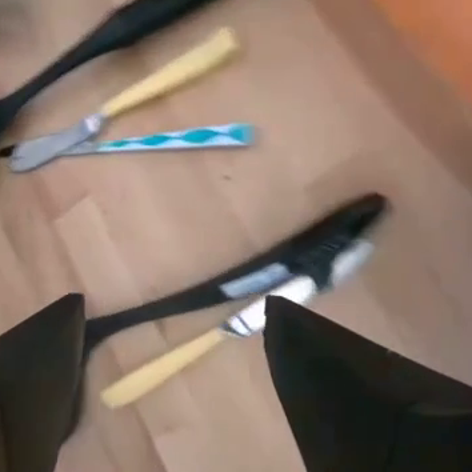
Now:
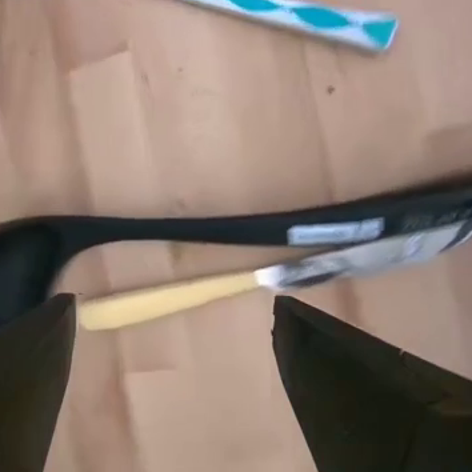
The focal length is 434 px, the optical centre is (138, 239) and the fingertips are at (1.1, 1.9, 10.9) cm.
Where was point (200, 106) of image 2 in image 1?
[145, 216]
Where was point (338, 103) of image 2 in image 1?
[235, 185]
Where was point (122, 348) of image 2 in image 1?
[144, 418]
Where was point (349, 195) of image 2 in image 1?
[263, 248]
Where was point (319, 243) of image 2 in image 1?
[249, 292]
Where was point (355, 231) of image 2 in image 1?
[269, 275]
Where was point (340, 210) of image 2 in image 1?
[256, 261]
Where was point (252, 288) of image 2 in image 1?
[223, 340]
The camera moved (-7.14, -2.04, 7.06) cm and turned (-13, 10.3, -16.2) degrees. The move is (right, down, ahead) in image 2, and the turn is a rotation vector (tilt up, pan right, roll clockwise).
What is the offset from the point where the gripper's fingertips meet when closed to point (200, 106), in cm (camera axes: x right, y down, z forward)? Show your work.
Match in image 1: (145, 216)
Lens distortion: small
Corrected for the turn = (145, 216) rotated by (13, -10.3, 16.2) degrees = (87, 106)
Shift in x = 87 - 200 = -113 px
Pixels from centre = 87 - 138 = -51 px
Depth = (focal length * move right - pixels from centre * move ahead) / shift = (434 * (-7.14) - (-51) * 7.06) / (-113) = (-3098.76 - (-360.06)) / (-113) = -2738.7 / (-113) = 24.2 cm
Right of the camera = (x - centre x) * depth / focal length = (200 - 138) * 24.2 / 434 = 3.5 cm
Down from the camera = (y - centre y) * depth / focal length = (106 - 239) * 24.2 / 434 = -7.4 cm
Offset = (right, down, depth) - fingertips = (3.5, -7.4, 24.2) - (1.1, 1.9, 10.9) = (2.4, -9.3, 13.3) cm
If I closed now, would that point be between the fingertips? no
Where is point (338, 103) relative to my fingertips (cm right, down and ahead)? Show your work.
Match in image 1: (235, 185)
Lens distortion: small
Corrected for the turn = (235, 185) rotated by (13, -10.3, 16.2) degrees = (184, 104)
Shift in x = 184 - 338 = -154 px
Pixels from centre = 184 - 138 = 46 px
Depth = (focal length * move right - pixels from centre * move ahead) / shift = (434 * (-7.14) - 46 * 7.06) / (-154) = (-3098.76 - 324.76) / (-154) = -3423.52 / (-154) = 22.2 cm
Right of the camera = (x - centre x) * depth / focal length = (338 - 138) * 22.2 / 434 = 10.2 cm
Down from the camera = (y - centre y) * depth / focal length = (103 - 239) * 22.2 / 434 = -7.0 cm
Offset = (right, down, depth) - fingertips = (10.2, -7.0, 22.2) - (1.1, 1.9, 10.9) = (9.1, -8.9, 11.3) cm
If I closed now, would that point be between the fingertips? no
